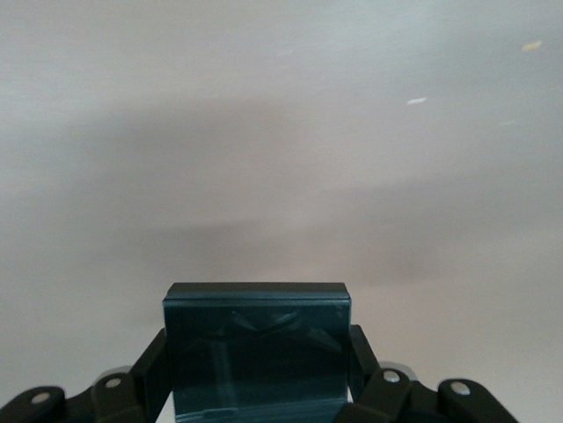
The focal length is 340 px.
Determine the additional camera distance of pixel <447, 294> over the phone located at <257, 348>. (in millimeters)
around 167 millimeters
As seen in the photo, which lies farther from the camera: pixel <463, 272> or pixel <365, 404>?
pixel <463, 272>
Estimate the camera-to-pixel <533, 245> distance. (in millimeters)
around 284 millimeters
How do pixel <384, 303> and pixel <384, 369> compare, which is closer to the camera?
pixel <384, 369>
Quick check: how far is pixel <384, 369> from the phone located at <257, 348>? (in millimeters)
around 47 millimeters
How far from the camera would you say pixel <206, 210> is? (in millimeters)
around 260 millimeters
